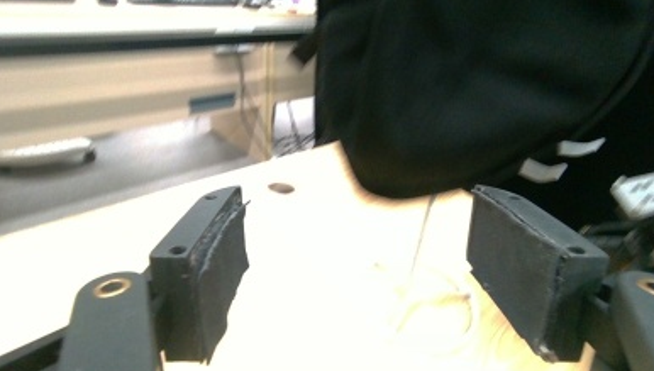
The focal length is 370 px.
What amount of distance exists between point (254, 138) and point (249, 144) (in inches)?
2.48

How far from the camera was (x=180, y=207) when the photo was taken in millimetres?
520

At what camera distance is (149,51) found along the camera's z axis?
1065 millimetres

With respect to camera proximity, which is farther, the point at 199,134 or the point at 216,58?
the point at 199,134

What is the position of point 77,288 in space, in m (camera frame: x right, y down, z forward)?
(-0.262, 0.108, 0.375)

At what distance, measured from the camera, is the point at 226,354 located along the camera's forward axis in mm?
329

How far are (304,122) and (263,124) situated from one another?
27.9cm

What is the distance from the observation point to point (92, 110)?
1.31 m

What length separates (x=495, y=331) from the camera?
383mm

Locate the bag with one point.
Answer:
[485, 80]

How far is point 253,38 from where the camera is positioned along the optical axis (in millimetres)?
1296

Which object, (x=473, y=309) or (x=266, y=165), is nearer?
(x=473, y=309)

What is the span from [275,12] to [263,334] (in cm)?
162.3

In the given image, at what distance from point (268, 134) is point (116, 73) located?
0.75 m

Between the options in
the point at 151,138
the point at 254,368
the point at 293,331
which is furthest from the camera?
the point at 151,138

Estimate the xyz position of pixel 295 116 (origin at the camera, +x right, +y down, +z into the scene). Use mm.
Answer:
(-173, -379, 2015)

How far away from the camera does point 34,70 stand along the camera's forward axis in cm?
114.4

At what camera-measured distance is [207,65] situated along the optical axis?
1.52 m
